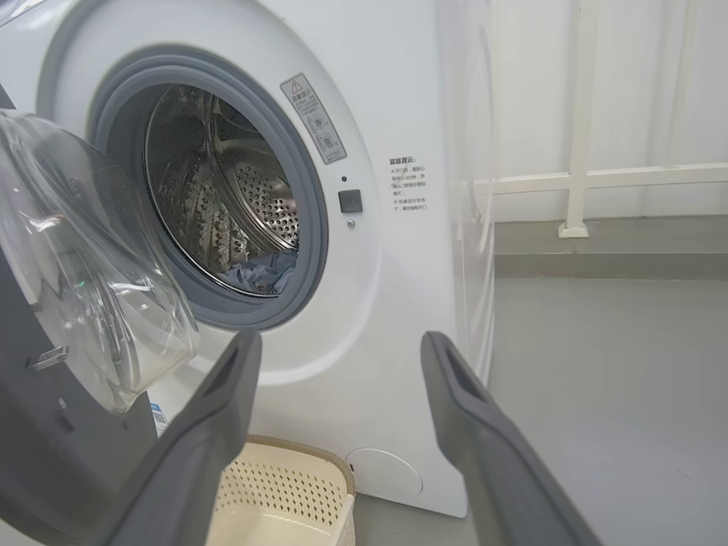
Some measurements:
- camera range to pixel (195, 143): 83 centimetres
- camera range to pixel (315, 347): 52 centimetres
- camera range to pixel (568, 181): 124 centimetres
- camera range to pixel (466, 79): 42 centimetres
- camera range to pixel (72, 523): 21 centimetres
